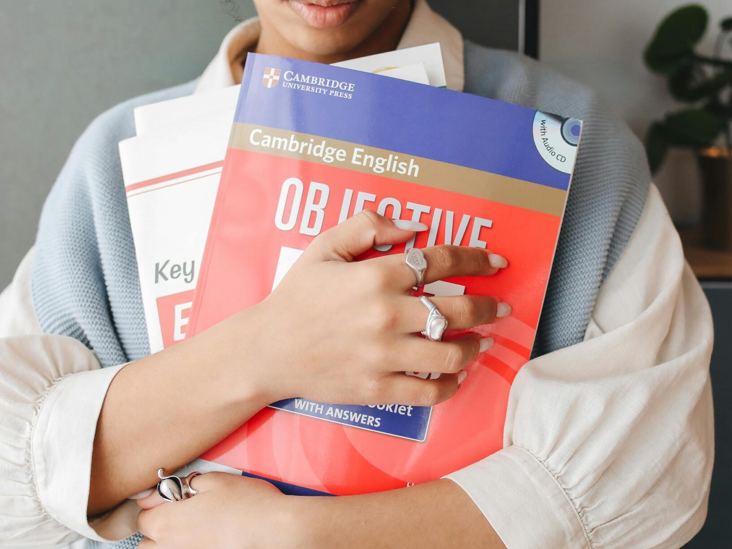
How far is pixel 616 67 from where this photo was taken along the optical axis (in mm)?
1220

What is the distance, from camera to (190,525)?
0.57 m

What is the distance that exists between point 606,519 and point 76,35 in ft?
2.68

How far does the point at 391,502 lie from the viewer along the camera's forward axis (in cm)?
54

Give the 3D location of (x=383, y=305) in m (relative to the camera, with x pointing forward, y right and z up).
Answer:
(0.51, 0.01, -0.02)

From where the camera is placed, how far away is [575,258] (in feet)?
2.02

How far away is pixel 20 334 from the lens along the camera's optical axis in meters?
0.68

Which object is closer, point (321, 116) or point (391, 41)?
point (321, 116)

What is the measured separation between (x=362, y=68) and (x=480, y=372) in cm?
27

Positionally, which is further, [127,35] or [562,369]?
[127,35]

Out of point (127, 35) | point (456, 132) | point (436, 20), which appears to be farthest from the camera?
point (127, 35)

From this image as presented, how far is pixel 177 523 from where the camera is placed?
1.91 ft

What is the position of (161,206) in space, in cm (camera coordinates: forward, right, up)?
(62, -17, 6)

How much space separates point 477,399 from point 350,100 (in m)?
0.25

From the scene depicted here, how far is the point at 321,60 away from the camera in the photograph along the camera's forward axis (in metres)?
0.70

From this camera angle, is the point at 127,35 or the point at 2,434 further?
the point at 127,35

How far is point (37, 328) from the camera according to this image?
0.70 m

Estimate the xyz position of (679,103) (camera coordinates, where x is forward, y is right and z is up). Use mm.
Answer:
(1216, 541, 295)

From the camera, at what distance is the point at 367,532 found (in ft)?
1.76

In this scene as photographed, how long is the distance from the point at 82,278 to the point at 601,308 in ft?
1.54

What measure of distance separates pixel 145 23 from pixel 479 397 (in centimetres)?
64

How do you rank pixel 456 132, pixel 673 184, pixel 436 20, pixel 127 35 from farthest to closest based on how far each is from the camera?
1. pixel 673 184
2. pixel 127 35
3. pixel 436 20
4. pixel 456 132

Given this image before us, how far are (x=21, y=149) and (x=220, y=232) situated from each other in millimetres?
512
